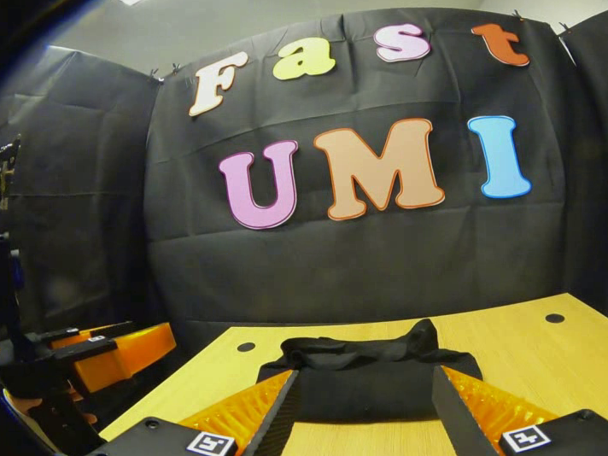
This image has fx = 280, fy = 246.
Any idea how far the garment at pixel 367,384 is from the surface at 407,416? No need to be exact. Say it as you would aloud.
Answer:
eleven centimetres
Any idea how far the surface at 532,144 is from the surface at 135,233? No need to be exact. Say it as you would aloud.
Answer:
one hundred fifty-nine centimetres
Any idea how far the surface at 272,303 is from the surface at 235,391? No need to be exact. Say it as you would aloud.
Answer:
fifty centimetres
Any idea how far the surface at 495,98 is from the surface at 569,366? No need to be exact. Say it as you would aloud.
Answer:
ninety-seven centimetres
